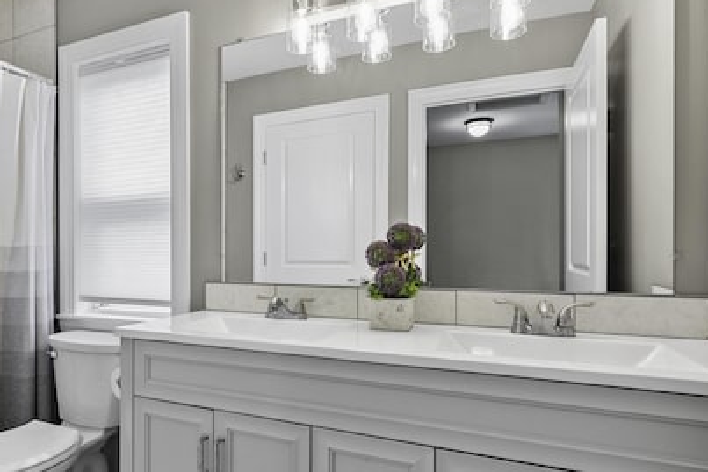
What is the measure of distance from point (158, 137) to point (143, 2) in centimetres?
59

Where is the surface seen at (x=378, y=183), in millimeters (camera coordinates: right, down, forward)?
(70, -175, 1676)

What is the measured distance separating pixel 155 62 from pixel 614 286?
1.93m

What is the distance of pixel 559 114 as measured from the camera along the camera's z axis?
155 cm

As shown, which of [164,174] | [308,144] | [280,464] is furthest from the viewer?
[164,174]

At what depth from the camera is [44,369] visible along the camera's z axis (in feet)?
6.82

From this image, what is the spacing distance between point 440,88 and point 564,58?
35 cm

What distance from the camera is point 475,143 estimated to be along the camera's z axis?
160 cm

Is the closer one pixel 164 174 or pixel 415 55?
pixel 415 55

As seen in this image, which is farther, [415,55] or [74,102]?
[74,102]

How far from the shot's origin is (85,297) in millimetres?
2203

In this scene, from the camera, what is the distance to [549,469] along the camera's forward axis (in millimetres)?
1025

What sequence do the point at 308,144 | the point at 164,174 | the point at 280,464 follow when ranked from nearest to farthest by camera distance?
the point at 280,464 → the point at 308,144 → the point at 164,174

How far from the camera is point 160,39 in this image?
6.55 ft

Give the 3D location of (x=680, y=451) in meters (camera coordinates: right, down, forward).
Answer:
(0.57, 0.38, 0.96)

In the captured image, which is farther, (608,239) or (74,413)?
(74,413)

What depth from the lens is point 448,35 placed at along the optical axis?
1.63m

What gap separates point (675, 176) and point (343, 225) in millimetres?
933

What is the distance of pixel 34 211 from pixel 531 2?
2073mm

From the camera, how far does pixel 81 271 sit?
221 cm

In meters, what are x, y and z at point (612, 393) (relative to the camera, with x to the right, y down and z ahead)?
(0.47, 0.29, 0.99)

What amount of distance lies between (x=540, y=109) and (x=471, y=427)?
3.16 ft

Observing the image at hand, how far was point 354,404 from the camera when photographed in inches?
45.4
